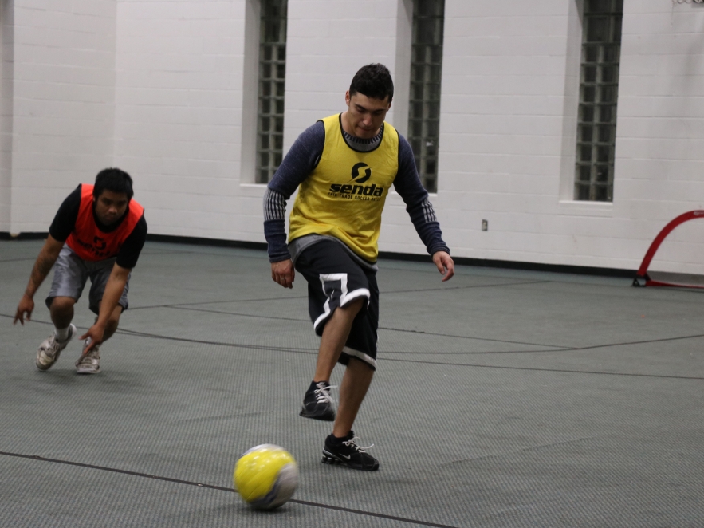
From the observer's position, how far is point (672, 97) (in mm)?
12539

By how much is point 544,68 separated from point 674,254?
9.03 ft

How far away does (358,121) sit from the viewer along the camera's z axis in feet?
13.7

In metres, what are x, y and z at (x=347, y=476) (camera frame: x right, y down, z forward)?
(-0.02, 0.82, 4.16)

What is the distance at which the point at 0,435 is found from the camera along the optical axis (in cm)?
463

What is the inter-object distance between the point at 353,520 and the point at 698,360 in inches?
175

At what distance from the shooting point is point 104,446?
4.51m

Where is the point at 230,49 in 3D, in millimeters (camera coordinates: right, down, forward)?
(-1727, -3031, 15305)

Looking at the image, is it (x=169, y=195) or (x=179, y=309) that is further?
(x=169, y=195)

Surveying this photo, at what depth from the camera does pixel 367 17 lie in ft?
47.0

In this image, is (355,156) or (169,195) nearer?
(355,156)

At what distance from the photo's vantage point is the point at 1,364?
637cm

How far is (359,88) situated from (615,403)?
2.59 meters

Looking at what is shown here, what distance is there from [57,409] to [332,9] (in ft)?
33.7

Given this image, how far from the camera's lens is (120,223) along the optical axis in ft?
19.8

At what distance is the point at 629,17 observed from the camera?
12.7 meters

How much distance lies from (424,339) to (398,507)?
4.13 meters

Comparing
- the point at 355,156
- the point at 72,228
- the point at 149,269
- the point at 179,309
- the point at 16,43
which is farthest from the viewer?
the point at 16,43

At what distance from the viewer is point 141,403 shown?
5.47 m

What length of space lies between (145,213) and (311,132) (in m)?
12.3

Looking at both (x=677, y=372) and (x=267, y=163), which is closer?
(x=677, y=372)

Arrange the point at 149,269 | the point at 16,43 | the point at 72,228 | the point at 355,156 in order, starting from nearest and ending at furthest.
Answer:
the point at 355,156
the point at 72,228
the point at 149,269
the point at 16,43

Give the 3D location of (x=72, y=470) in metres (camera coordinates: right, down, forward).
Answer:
(-1.06, 0.78, 4.09)
